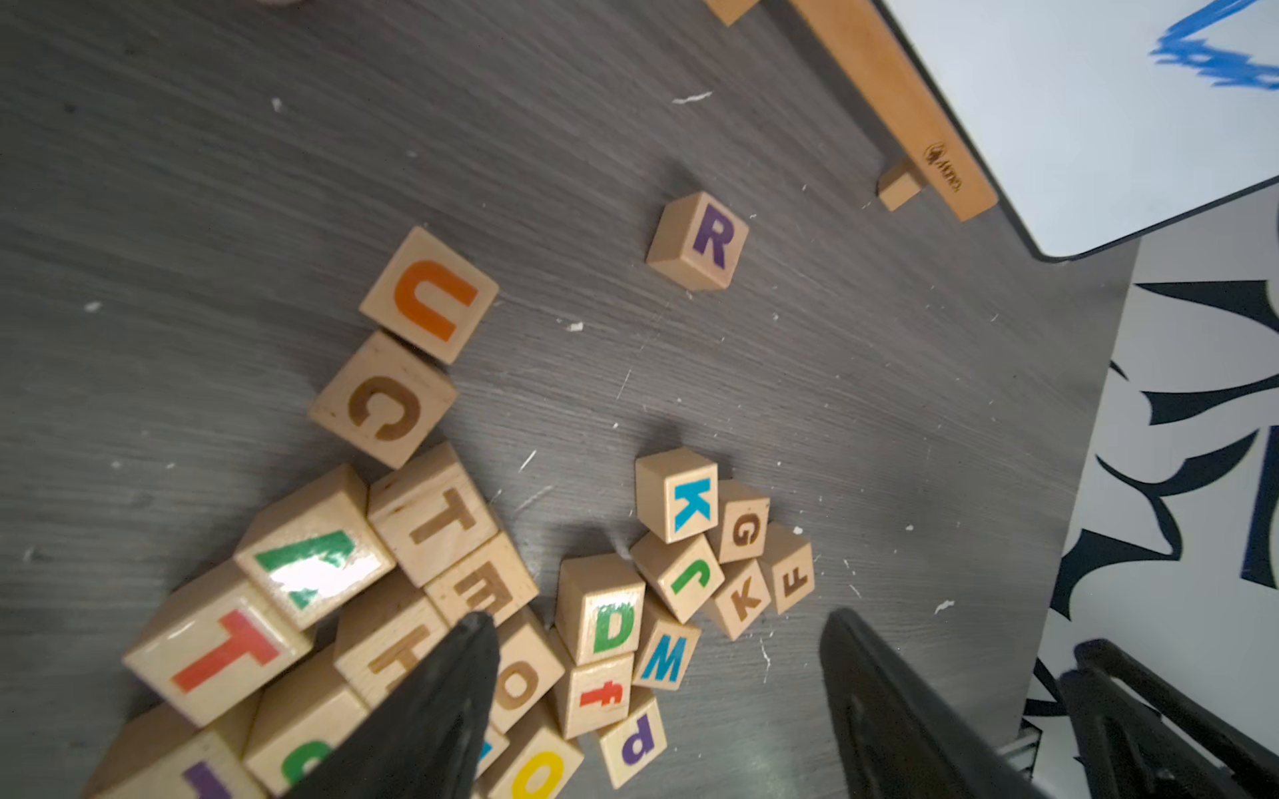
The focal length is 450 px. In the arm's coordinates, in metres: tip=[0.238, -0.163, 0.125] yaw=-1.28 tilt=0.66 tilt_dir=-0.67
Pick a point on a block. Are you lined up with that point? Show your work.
Block: pixel (220, 642)
Going straight down, the gripper lands at: (508, 489)
Offset right in the picture: about -0.085 m
Offset up in the picture: about -0.017 m
Picture right, in the arm's axes = (cos(yaw), sin(yaw)) = (cos(-1.28), sin(-1.28)) = (0.287, -0.958)
Picture up, in the arm's axes = (-sin(yaw), cos(yaw)) = (0.958, 0.287)
Move = offset right * picture right + offset up * picture up = -0.085 * (0.287, -0.958) + (-0.017) * (0.958, 0.287) = (-0.041, 0.077) m
Goal = tip + move = (0.238, -0.163) + (-0.041, 0.077) = (0.197, -0.086) m
Distance to move = sqrt((-0.041)^2 + 0.077^2) = 0.087 m
Lined up (within 0.02 m)? 0.087 >= 0.02, so no
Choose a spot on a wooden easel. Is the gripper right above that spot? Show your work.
Wooden easel: pixel (939, 164)
Going straight down, the gripper lands at: (508, 489)
Offset right in the picture: about 0.215 m
Offset up in the picture: about 0.143 m
Picture right, in the arm's axes = (cos(yaw), sin(yaw)) = (cos(-1.28), sin(-1.28)) = (0.287, -0.958)
Picture up, in the arm's axes = (-sin(yaw), cos(yaw)) = (0.958, 0.287)
Move = offset right * picture right + offset up * picture up = 0.215 * (0.287, -0.958) + 0.143 * (0.958, 0.287) = (0.199, -0.165) m
Goal = tip + move = (0.238, -0.163) + (0.199, -0.165) = (0.437, -0.328) m
Distance to move = sqrt(0.199^2 + (-0.165)^2) = 0.259 m
Lined up (within 0.02 m)? 0.259 >= 0.02, so no
